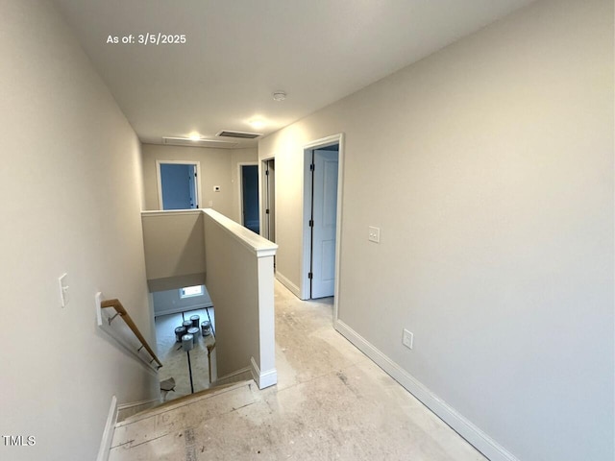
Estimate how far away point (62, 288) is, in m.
1.156
